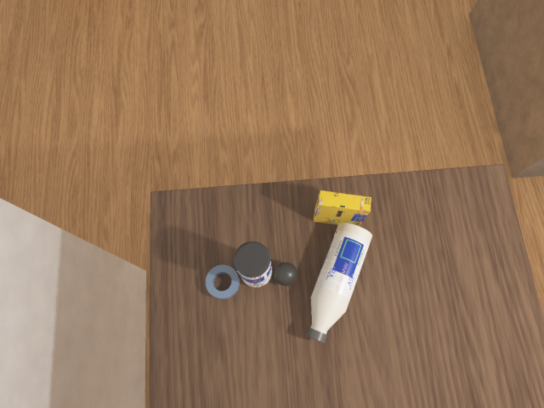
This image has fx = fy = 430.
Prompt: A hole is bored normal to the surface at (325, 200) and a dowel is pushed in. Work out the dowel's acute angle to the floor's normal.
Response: Approx. 1°.

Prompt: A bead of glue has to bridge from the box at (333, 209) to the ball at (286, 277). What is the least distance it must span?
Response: Approx. 0.09m.

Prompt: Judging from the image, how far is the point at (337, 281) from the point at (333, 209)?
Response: Approx. 0.11m.

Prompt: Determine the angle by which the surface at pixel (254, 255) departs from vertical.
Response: Approx. 90°.

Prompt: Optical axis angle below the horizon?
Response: Approx. 73°.

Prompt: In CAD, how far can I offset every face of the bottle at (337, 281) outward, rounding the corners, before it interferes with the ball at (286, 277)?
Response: Approx. 0.03m.

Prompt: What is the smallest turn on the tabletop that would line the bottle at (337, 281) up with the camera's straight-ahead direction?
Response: Approx. 25°.

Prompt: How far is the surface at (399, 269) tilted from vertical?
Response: Approx. 90°.

